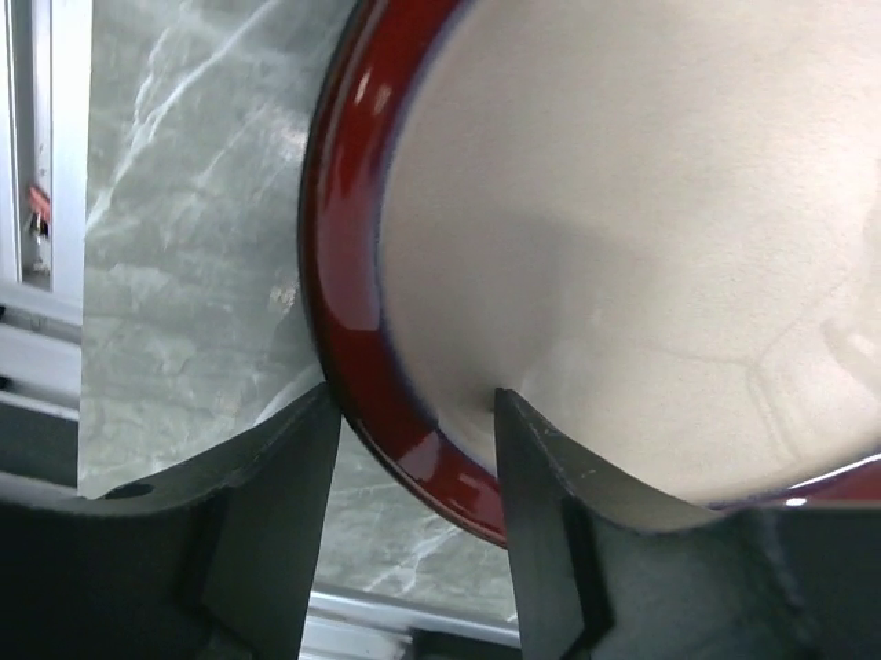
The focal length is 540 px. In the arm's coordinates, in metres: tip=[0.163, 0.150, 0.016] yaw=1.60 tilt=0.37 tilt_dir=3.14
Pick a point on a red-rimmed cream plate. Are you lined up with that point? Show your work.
Red-rimmed cream plate: at (633, 234)
Going straight down, the gripper lands at: (417, 389)
Gap right in the picture ≈ 0.053 m
Gap up in the picture ≈ 0.044 m
Picture right, in the arm's axes = (cos(yaw), sin(yaw)) = (cos(1.60), sin(1.60)) = (-0.029, 1.000)
Picture up, in the arm's axes = (-sin(yaw), cos(yaw)) = (-1.000, -0.029)
Move = gap right · picture right + gap up · picture up = 0.053 · (-0.029, 1.000) + 0.044 · (-1.000, -0.029) = (-0.046, 0.052) m
Target = tip + move = (0.163, 0.150) + (-0.046, 0.052) = (0.117, 0.202) m
Distance to move = √((-0.046)² + 0.052²) = 0.069 m
Lined up (within 0.02 m)? 0.069 ≥ 0.02, so no
